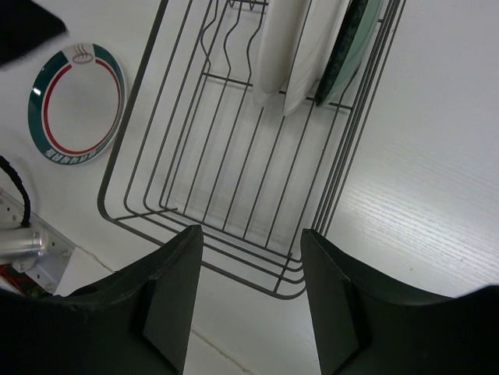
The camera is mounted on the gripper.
Query: Please estimate the fingertips' distance from the white plate at <326, 13>.
a: 4.3 centimetres b: 8.9 centimetres c: 2.1 centimetres d: 18.3 centimetres
Result: d: 18.3 centimetres
Query: Tell me whether the green plate at <362, 15> is left or right of the end effector.
a: left b: right
Result: b: right
Query: How much approach distance remains between the fingertips and the dish rack at <208, 159>?
a: 23.1 centimetres b: 12.5 centimetres
Result: a: 23.1 centimetres
Query: Forward gap along the approach axis between gripper tips and the green plate at <362, 15>?
a: 18.4 centimetres b: 28.2 centimetres c: 12.0 centimetres
Result: a: 18.4 centimetres
Query: Left or right: which way must the jaws travel to line up with the dish rack at <208, 159>?
a: right b: left
Result: b: left
